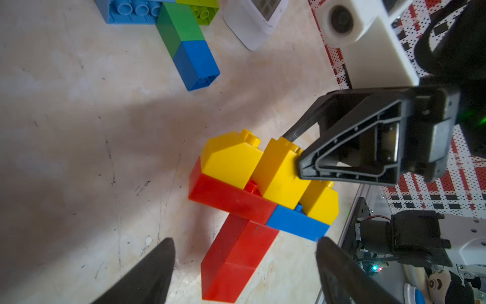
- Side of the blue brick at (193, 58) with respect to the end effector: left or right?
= left
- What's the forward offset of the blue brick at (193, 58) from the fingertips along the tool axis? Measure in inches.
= 5.6
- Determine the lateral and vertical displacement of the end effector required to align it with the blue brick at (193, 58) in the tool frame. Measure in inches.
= 2.2 left; 3.4 up
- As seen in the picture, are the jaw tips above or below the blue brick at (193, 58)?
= below
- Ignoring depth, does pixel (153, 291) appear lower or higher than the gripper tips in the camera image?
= lower
